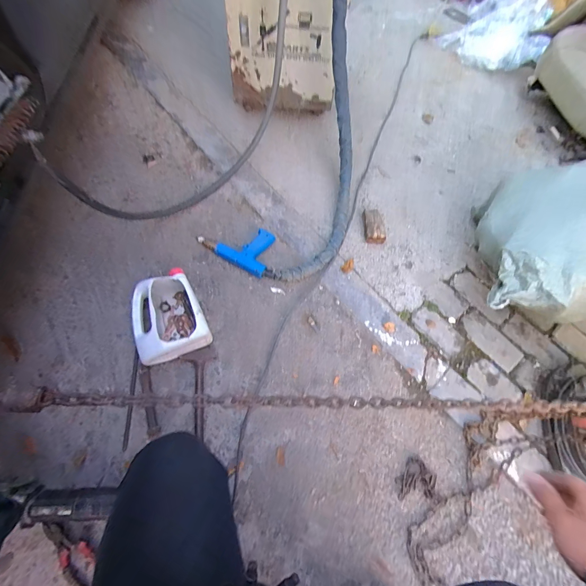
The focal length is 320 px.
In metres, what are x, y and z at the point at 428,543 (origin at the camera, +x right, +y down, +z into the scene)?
(0.304, 0.563, 0.719)

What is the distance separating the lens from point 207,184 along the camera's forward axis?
1142mm

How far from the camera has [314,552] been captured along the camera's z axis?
0.693 metres

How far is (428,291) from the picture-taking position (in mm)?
1010

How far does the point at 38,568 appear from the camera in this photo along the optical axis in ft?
2.112

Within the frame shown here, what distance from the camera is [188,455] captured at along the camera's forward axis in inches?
19.93

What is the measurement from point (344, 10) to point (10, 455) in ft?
4.446

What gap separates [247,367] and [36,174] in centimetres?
69.3

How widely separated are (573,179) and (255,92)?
1.042 metres

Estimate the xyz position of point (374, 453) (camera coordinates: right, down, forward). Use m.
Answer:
(0.203, 0.398, 0.794)

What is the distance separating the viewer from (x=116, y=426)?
30.66 inches

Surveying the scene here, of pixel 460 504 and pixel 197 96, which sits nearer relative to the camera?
pixel 460 504

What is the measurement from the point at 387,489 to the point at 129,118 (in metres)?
1.515

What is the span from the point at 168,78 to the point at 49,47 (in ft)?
2.309

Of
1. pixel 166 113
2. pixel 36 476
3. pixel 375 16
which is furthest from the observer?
pixel 375 16

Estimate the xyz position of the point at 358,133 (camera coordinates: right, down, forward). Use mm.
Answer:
(277, -671, 1344)

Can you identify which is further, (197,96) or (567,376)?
(197,96)

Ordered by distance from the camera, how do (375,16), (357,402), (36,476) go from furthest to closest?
(375,16)
(36,476)
(357,402)

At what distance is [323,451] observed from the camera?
0.787 meters

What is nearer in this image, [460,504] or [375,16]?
[460,504]

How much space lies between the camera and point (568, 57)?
4.120ft

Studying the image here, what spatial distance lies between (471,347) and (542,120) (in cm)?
124.8

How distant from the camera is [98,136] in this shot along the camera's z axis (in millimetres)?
1207
